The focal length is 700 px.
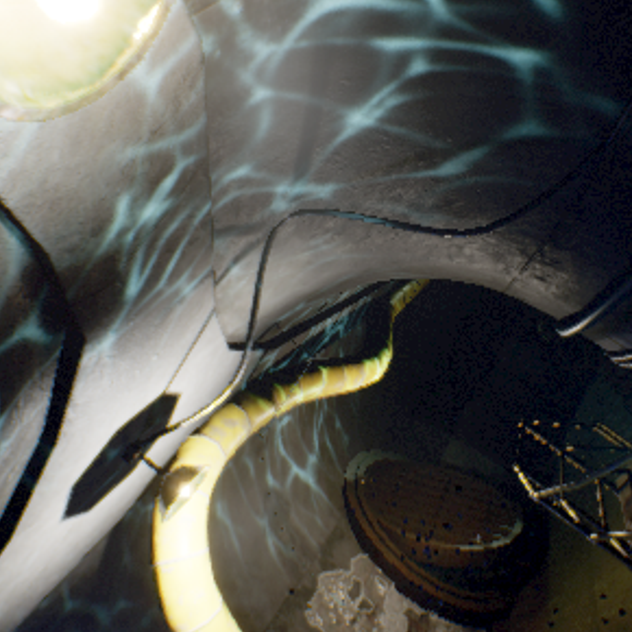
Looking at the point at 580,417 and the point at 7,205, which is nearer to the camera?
the point at 7,205

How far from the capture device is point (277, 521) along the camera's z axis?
888 centimetres

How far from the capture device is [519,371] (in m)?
16.1

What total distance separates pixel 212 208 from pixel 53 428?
54.5 inches

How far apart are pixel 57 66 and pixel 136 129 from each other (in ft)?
4.00

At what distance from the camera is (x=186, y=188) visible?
323cm

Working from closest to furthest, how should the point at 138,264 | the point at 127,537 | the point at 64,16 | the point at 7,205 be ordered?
the point at 64,16 < the point at 7,205 < the point at 138,264 < the point at 127,537

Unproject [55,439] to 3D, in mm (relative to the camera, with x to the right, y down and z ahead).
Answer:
(-1309, 607, 3957)

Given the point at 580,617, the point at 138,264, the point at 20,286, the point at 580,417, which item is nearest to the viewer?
the point at 20,286

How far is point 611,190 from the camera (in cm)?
401

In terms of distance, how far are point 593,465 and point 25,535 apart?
412 inches

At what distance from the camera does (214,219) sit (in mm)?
3968

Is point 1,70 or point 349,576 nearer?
point 1,70

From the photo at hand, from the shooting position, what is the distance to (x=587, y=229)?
4.37 m

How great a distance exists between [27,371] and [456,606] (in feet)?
25.8

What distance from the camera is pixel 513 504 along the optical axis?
431 inches

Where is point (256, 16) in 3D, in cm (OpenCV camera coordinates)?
(-23, -121, 275)

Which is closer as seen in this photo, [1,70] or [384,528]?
[1,70]

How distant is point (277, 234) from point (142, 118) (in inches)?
79.3

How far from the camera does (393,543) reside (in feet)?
32.3

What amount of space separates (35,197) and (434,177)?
2588 mm

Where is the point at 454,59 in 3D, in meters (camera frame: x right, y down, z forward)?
(0.71, -1.31, 3.35)

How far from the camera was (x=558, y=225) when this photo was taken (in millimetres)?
4458
